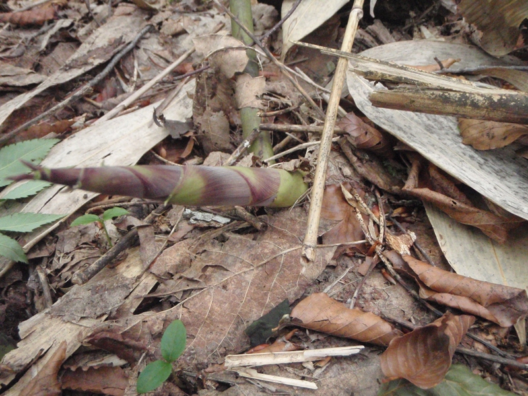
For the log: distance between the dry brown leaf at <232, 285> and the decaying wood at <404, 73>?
203 millimeters.
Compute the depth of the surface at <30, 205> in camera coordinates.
366 millimeters.
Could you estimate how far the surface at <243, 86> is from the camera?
377 millimeters.
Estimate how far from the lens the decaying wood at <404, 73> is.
312 millimeters.
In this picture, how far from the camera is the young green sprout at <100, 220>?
303 millimeters.
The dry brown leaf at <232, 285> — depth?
280 millimeters.
